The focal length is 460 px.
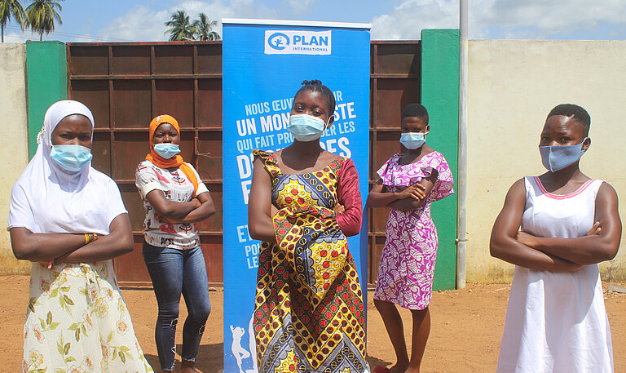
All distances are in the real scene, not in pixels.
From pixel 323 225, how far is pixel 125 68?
198 inches

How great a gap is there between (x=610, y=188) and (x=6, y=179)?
6929mm

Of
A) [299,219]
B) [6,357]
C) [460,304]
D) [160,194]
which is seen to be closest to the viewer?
[299,219]

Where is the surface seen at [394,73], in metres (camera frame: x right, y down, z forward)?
(1.05, -1.46, 6.03)

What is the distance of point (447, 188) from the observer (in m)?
3.55

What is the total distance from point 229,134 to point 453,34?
374 centimetres

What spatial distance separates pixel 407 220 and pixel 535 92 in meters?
3.66

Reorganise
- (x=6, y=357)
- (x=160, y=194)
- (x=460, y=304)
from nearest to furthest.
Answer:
(x=160, y=194) → (x=6, y=357) → (x=460, y=304)

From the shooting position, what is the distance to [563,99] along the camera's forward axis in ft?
19.8

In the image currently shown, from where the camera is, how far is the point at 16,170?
20.7ft

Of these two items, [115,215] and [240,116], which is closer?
[115,215]

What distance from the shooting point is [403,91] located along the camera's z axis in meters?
6.06

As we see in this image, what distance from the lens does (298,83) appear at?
11.4 ft

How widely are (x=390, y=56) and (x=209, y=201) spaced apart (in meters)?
3.53

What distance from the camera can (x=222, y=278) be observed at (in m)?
6.28

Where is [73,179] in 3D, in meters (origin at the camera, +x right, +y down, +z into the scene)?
(-1.19, -0.04, 2.30)

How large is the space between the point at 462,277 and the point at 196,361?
359cm

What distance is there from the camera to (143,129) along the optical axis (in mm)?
6164

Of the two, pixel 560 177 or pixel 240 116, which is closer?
pixel 560 177

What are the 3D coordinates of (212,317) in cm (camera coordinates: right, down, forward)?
(-116, 150, 532)

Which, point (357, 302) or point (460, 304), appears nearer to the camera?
point (357, 302)

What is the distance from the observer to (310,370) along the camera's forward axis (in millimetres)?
2217

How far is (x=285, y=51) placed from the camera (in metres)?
3.43
